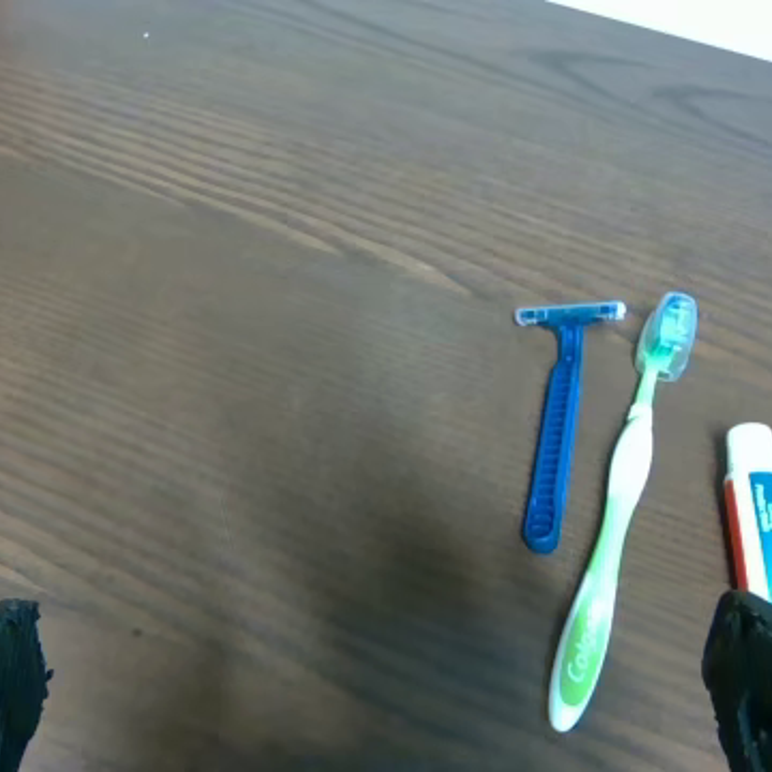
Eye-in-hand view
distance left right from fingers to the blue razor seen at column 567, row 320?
Maybe 8.9 centimetres to the right.

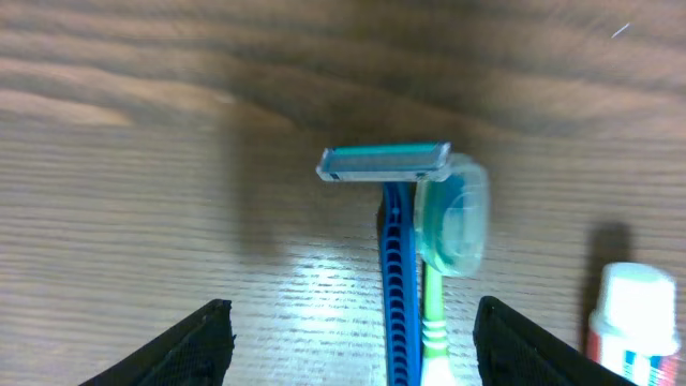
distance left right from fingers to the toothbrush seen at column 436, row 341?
Maybe 3.6 centimetres to the right.

